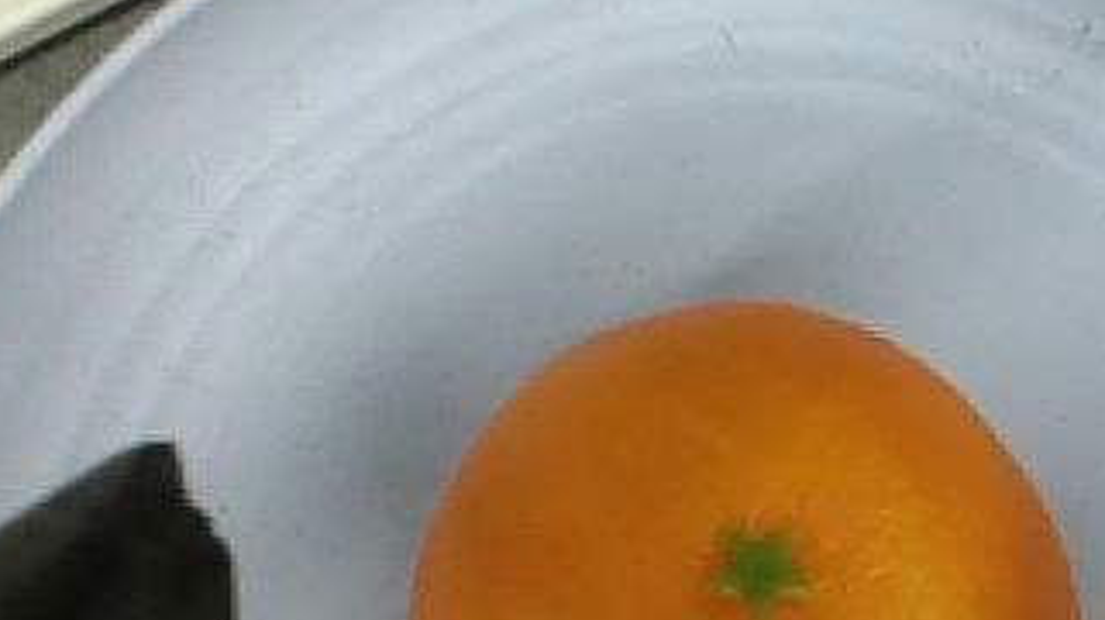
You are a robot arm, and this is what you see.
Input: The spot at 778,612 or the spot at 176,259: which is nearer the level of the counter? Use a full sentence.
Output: The one that's lower is the spot at 176,259.
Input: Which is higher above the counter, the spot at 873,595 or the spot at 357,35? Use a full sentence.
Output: Of the spot at 873,595 and the spot at 357,35, the spot at 873,595 is higher.
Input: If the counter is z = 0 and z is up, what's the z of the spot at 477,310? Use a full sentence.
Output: Relative to the counter, the height of the spot at 477,310 is 0.0 inches.
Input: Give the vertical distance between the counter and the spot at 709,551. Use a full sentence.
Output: Relative to the counter, the height of the spot at 709,551 is 2.4 inches.
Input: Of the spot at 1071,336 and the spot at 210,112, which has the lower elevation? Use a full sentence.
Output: The one that's lower is the spot at 1071,336.
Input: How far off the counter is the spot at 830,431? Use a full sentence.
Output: Measured up from the counter, the spot at 830,431 is at 2.4 inches.
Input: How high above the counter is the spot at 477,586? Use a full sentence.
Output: The spot at 477,586 is 2.1 inches above the counter.
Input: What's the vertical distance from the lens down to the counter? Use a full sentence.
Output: The camera is 9.1 inches above the counter.
